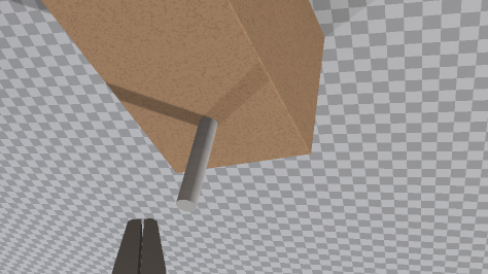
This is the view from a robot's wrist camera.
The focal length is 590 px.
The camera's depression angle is 40 degrees.
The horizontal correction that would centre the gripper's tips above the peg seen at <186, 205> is 0.062 m.
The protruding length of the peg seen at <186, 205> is 0.043 m.
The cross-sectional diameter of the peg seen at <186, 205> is 0.008 m.
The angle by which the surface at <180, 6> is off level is 0 degrees.
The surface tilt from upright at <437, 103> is 90 degrees.
